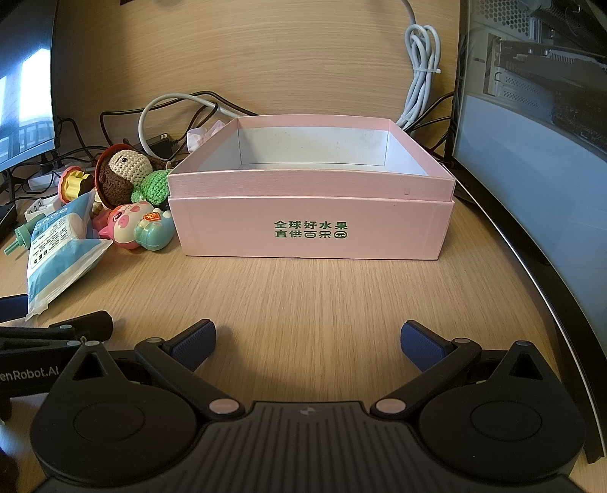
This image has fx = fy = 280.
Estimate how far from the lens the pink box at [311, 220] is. Looks like 17.9 cm.
